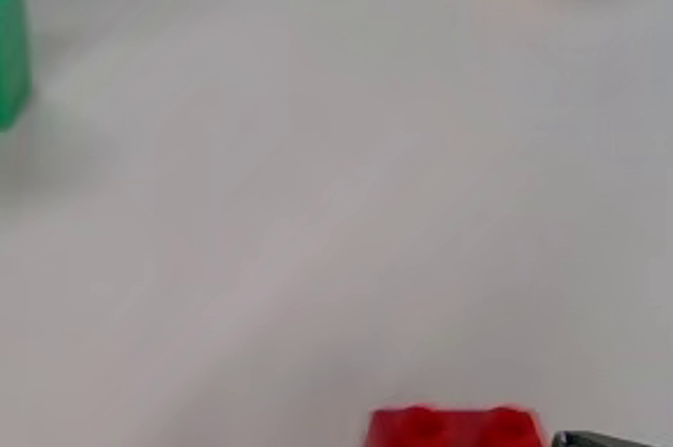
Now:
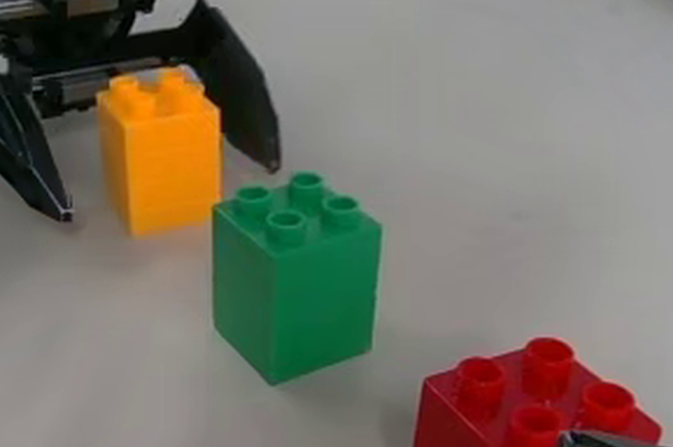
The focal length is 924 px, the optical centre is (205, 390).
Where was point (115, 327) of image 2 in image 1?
[177, 244]
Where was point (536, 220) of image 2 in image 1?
out of view
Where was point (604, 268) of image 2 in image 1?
out of view
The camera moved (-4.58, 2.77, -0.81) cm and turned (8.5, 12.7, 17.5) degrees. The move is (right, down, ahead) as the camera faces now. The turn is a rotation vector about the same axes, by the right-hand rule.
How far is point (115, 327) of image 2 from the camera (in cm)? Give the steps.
In image 1: (177, 244)
Lens distortion: small
Without the rotation = (177, 244) rotated by (-8.5, -12.7, -17.5) degrees = (-52, 425)
Disparity in x = -52 − 115 = -167 px
Pixels from centre = -52 − 205 = -257 px
Depth = (focal length × move right − pixels from centre × move ahead) ÷ disparity = (924 × (-4.58) − (-257) × (-0.81)) ÷ (-167) = (-4231.92 − 208.17) ÷ (-167) = -4440.09 ÷ (-167) = 26.6 cm
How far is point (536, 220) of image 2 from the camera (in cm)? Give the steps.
In image 1: out of view, so can't triangulate
Estimated depth ≈ 30.8 cm
